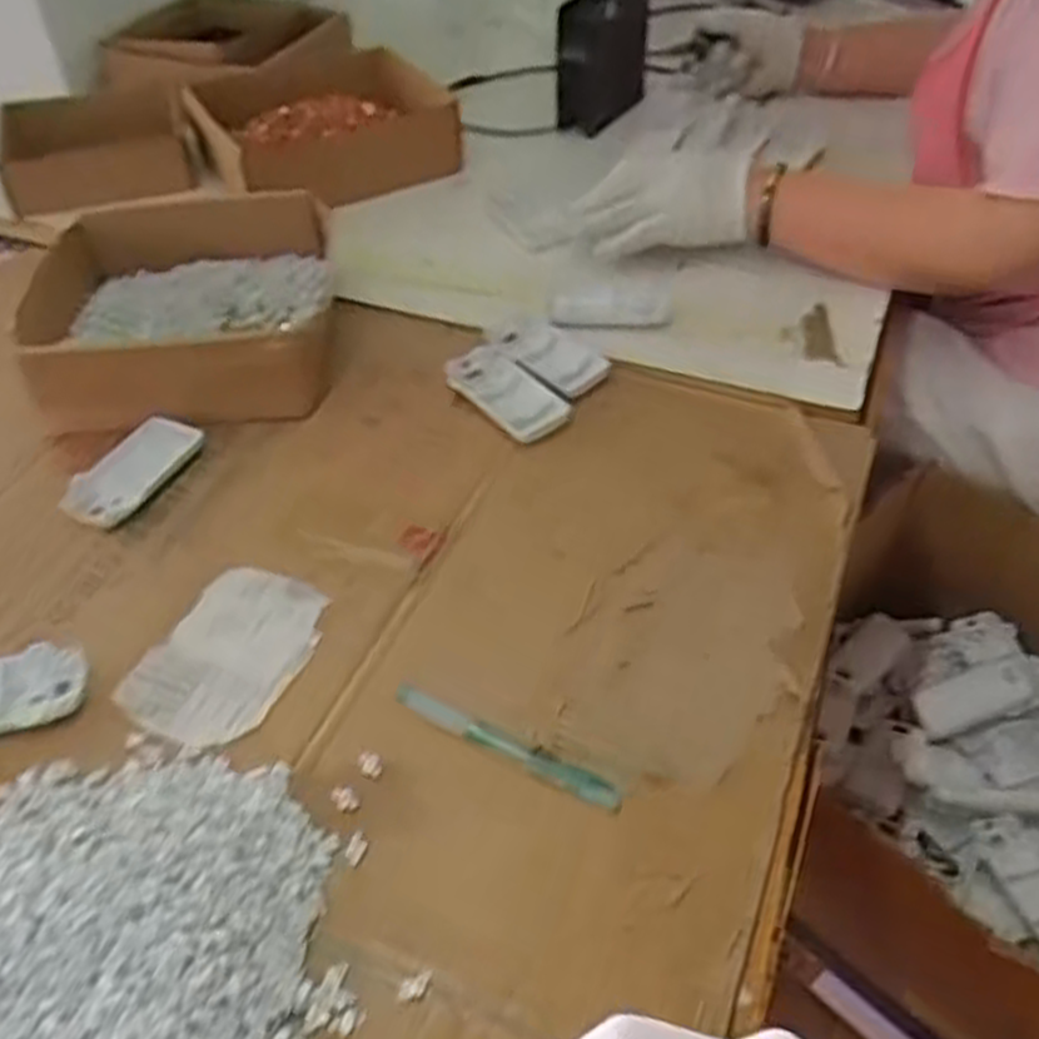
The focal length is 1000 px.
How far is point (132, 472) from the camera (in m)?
0.651
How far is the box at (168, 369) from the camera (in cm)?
74.2
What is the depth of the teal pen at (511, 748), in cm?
51.0
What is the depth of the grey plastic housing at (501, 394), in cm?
70.8
